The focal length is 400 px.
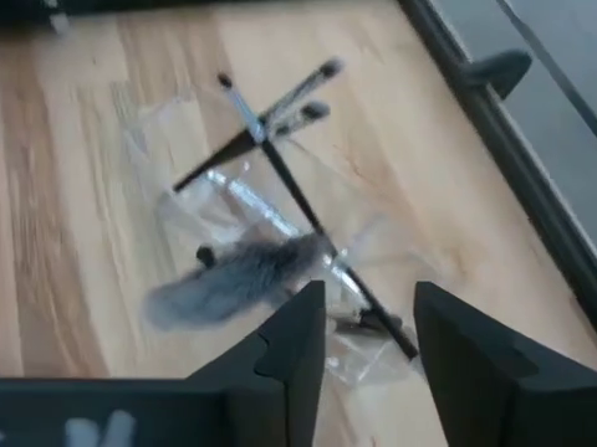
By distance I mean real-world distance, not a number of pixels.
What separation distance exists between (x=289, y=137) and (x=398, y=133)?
0.092 meters

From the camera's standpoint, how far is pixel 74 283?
0.823 ft

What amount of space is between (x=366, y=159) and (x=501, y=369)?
0.881 ft

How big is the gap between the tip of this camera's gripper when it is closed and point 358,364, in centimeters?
15.9

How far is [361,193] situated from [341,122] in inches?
2.62

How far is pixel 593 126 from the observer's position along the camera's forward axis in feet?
5.410

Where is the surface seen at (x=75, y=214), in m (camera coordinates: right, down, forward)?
(-0.142, -0.006, 0.270)

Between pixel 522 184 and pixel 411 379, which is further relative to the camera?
pixel 522 184

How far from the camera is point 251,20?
36.5 centimetres

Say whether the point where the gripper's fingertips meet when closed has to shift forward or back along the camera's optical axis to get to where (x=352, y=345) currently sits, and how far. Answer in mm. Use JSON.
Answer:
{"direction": "forward", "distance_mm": 146}

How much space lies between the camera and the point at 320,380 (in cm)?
9.0

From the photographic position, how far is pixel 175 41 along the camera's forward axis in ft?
1.125

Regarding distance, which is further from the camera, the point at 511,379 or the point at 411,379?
the point at 411,379

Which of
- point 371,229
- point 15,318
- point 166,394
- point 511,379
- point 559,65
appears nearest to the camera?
point 166,394

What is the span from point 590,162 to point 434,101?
162.7cm

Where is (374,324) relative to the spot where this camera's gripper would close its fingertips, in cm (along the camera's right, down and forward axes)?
(3.1, 4.8, 15.3)

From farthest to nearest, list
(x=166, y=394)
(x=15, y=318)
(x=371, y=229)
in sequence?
(x=371, y=229)
(x=15, y=318)
(x=166, y=394)

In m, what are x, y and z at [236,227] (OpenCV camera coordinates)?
(-0.041, 0.003, 0.279)

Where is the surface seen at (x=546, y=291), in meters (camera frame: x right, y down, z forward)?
(0.186, 0.051, 0.285)

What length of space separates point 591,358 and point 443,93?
24.5 cm

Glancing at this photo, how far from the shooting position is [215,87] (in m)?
0.328

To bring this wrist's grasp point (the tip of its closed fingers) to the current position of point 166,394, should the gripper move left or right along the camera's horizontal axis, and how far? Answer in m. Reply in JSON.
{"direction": "left", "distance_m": 0.031}

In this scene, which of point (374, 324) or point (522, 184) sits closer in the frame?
point (374, 324)

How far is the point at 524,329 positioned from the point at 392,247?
10.9cm

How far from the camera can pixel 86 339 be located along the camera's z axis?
9.40 inches

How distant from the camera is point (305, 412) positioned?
0.073 meters

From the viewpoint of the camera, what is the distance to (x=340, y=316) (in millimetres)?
261
